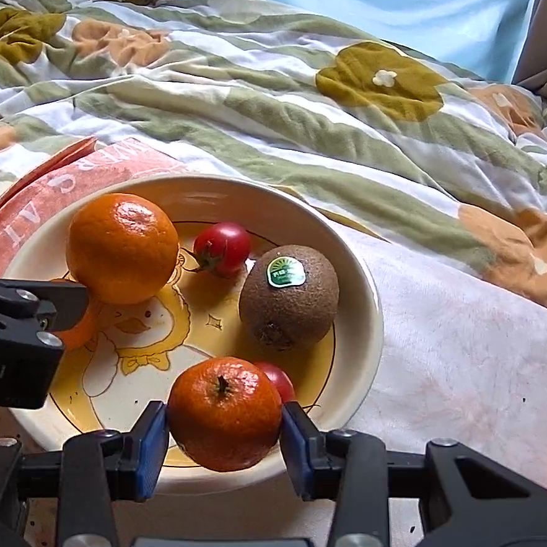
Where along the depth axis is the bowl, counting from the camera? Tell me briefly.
9.6 in or so.

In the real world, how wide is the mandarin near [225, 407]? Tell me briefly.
I'd put it at 1.4 in.

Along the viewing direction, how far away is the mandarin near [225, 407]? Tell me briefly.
It's about 5.2 in away.

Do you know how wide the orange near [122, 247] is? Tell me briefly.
Approximately 2.3 in.

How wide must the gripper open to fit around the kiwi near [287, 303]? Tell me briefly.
Probably around 1.9 in.

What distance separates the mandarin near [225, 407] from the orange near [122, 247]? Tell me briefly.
I'd say 4.8 in.

